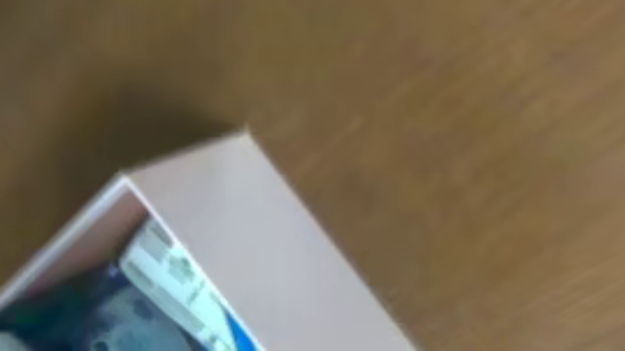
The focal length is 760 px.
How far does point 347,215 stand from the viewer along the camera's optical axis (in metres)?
0.368

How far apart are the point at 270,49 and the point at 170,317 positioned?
0.141 metres

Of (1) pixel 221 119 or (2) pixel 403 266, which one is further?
(1) pixel 221 119

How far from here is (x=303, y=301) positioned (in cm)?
32.3

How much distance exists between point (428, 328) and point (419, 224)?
0.052 metres

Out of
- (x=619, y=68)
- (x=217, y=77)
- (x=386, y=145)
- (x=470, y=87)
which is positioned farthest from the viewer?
(x=217, y=77)

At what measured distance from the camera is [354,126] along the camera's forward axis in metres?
0.357

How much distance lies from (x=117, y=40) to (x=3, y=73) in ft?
0.265

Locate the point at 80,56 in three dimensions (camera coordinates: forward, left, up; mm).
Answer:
(415, 122, 63)

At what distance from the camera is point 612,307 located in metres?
0.323

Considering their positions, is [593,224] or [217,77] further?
[217,77]

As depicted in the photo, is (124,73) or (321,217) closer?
(321,217)

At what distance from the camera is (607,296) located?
32.3cm

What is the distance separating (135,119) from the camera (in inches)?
16.02

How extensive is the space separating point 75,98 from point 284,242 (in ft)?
0.517

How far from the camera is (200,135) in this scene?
393 mm

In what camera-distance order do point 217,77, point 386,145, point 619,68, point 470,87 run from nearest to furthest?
1. point 619,68
2. point 470,87
3. point 386,145
4. point 217,77

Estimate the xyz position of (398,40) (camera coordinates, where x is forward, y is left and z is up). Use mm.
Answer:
(339, -40, 61)

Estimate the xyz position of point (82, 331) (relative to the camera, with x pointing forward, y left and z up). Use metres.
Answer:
(0.359, 0.103, -0.070)

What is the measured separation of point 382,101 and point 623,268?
0.430ft

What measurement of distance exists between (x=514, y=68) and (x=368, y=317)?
13.2cm

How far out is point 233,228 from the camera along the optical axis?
319 mm

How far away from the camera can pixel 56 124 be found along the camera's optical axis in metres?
0.430
